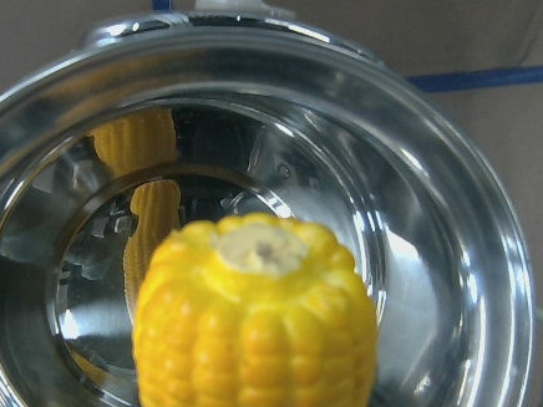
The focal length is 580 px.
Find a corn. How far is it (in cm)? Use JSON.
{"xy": [257, 324], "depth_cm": 9.8}
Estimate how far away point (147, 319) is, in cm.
10.2
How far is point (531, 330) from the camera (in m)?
0.21
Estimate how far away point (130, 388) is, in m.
0.28
